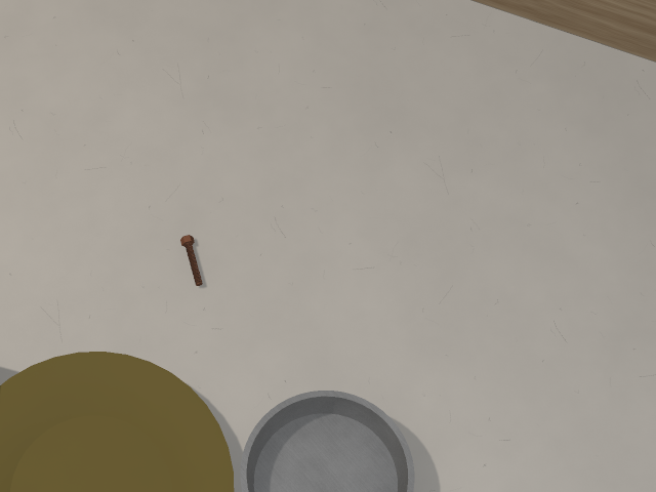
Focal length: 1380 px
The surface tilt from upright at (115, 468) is 90°.
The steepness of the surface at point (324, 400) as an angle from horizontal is 79°.
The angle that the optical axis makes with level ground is 66°.
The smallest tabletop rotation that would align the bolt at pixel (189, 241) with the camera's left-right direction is 74°.
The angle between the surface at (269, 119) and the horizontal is 0°.
